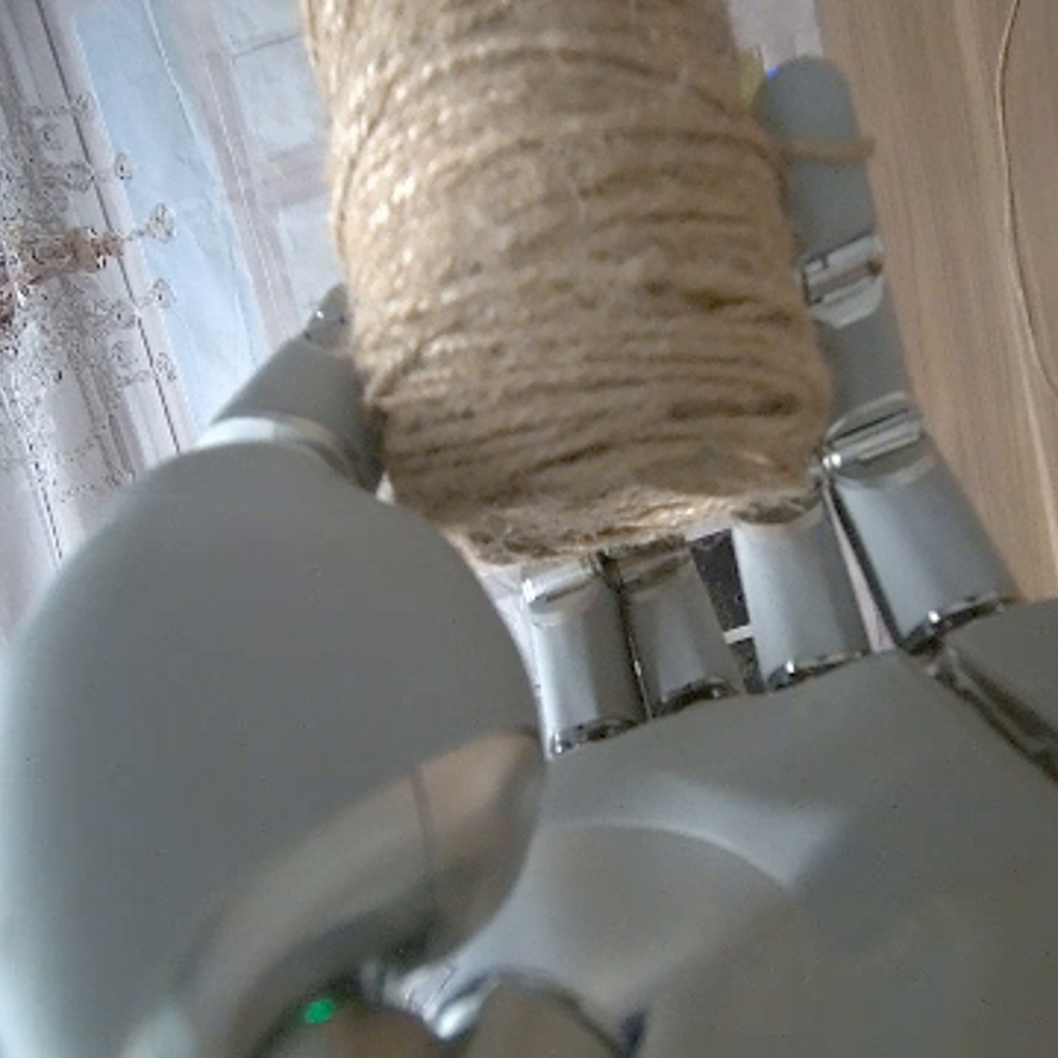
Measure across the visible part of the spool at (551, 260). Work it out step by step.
Actual size ≈ 5.7 cm
Opposite edges: (350, 290), (786, 226)
Apparent size = √((786 − 350)² + (290 − 226)²) = 441 px
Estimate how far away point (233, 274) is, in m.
0.553
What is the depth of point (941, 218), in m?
0.420
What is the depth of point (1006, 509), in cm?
42.9
